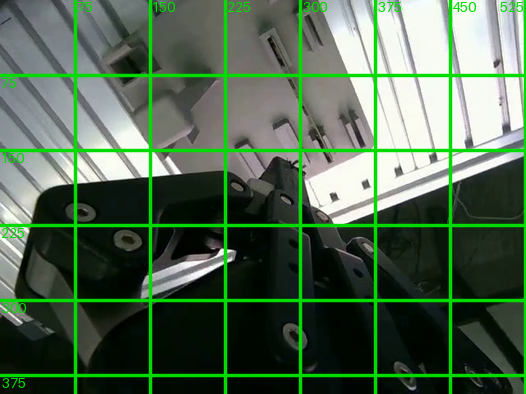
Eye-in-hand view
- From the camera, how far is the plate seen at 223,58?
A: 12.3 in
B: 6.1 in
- A: 12.3 in
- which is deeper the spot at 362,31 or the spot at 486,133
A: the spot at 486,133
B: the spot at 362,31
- A: the spot at 486,133
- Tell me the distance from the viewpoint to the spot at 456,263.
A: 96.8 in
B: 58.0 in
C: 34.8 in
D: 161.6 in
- B: 58.0 in
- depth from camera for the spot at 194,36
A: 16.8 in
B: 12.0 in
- B: 12.0 in
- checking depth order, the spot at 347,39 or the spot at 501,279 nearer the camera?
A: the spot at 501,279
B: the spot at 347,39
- B: the spot at 347,39
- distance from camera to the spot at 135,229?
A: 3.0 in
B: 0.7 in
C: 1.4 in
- A: 3.0 in
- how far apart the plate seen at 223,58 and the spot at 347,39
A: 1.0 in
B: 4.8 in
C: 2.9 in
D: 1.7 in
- B: 4.8 in
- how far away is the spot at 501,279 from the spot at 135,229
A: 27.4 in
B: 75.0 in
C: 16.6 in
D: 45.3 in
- B: 75.0 in
